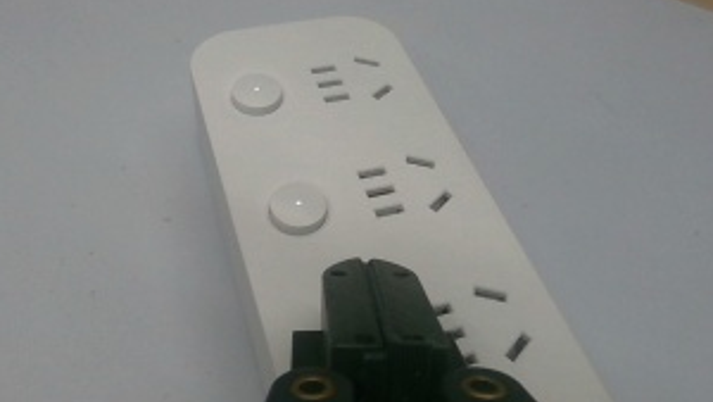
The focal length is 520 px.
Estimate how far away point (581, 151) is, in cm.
19.1
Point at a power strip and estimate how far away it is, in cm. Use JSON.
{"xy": [348, 181], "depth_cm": 13.3}
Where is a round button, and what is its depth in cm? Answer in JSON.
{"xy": [257, 93], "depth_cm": 14.5}
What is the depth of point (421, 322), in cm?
7.8
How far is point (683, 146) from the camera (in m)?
0.197
